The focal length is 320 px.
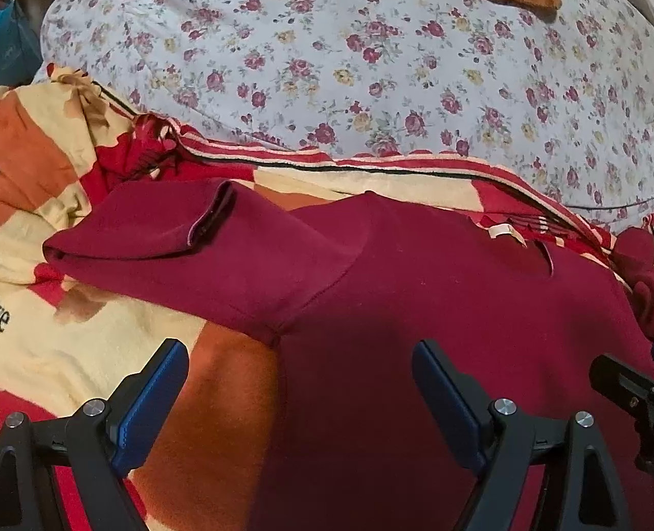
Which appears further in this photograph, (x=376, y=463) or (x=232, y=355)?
(x=232, y=355)

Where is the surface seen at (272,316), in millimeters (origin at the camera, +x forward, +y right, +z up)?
(161, -28, -27)

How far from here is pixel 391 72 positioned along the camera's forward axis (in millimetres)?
329

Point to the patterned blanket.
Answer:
(25, 230)

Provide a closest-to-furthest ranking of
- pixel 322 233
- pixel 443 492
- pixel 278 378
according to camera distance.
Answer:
pixel 443 492 → pixel 278 378 → pixel 322 233

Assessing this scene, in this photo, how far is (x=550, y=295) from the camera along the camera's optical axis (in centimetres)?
22.3

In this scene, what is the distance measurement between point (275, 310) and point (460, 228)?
0.206 metres

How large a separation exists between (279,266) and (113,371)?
0.372 feet

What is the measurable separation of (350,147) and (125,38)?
40.8 cm

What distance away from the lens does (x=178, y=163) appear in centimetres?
33.5

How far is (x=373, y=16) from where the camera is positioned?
0.310 m

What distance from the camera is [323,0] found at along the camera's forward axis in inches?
12.26

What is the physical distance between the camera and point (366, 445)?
4.79 inches

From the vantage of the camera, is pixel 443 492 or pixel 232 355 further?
pixel 232 355

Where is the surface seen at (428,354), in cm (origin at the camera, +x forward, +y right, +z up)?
(10.3, 3.6, -3.1)

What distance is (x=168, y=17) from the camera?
0.323 m

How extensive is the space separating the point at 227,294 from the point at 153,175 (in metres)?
0.233

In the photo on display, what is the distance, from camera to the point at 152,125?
326mm
